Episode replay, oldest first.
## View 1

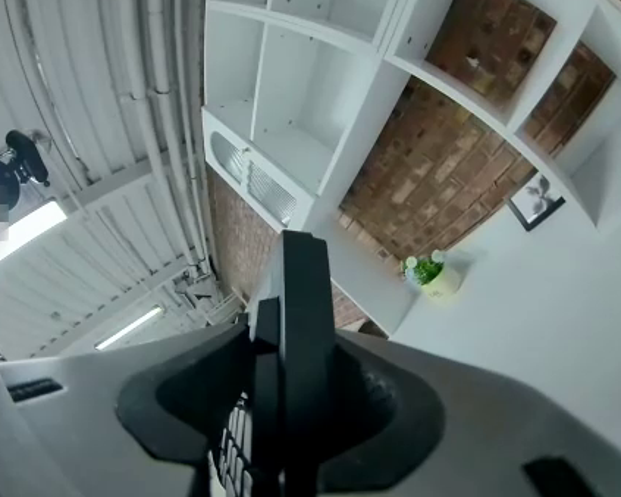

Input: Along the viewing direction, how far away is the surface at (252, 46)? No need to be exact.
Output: 650 millimeters.
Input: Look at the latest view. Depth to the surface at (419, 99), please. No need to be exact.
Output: 550 millimeters.
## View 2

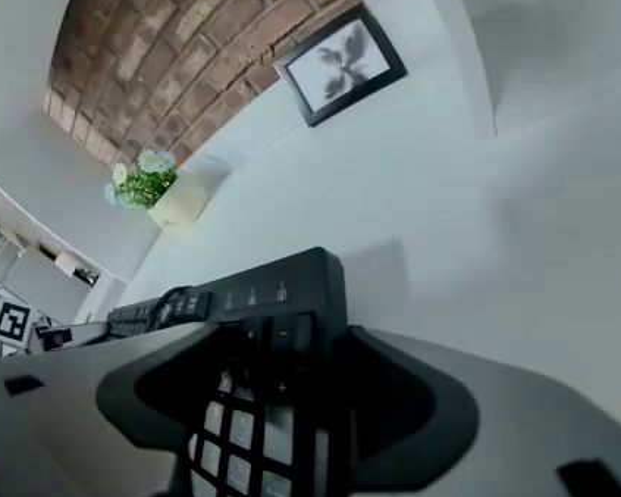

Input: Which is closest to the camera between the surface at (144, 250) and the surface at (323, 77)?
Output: The surface at (323, 77).
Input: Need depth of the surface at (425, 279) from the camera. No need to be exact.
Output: 130 millimeters.
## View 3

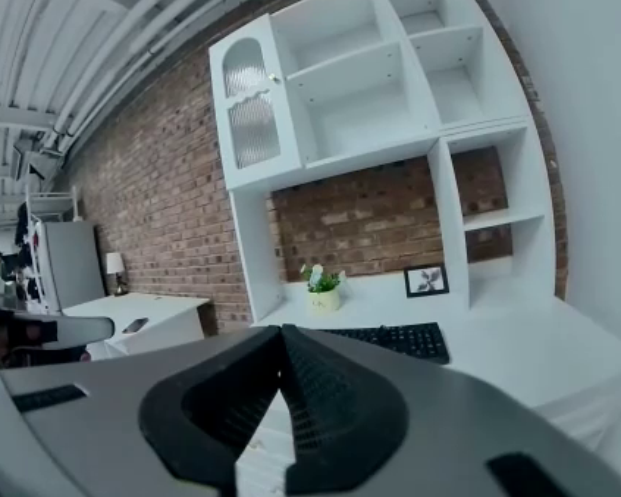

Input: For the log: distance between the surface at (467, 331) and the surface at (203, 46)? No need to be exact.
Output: 1951 millimeters.
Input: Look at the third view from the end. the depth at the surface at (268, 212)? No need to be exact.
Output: 867 millimeters.
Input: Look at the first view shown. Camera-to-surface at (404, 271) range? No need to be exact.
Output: 980 millimeters.
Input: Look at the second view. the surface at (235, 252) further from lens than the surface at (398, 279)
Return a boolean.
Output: True
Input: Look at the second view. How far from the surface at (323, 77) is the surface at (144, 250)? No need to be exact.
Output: 593 millimeters.
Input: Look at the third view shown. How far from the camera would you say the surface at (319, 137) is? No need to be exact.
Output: 844 millimeters.
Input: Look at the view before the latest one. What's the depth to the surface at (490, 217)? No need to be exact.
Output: 119 millimeters.
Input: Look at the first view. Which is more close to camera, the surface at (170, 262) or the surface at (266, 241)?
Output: The surface at (266, 241).
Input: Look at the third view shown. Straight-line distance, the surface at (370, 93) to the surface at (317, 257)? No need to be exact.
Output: 735 millimeters.
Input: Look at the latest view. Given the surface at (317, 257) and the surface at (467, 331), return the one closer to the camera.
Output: The surface at (467, 331).
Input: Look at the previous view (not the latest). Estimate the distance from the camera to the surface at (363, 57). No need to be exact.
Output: 227 millimeters.
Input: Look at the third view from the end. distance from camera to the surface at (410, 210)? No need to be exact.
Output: 807 millimeters.
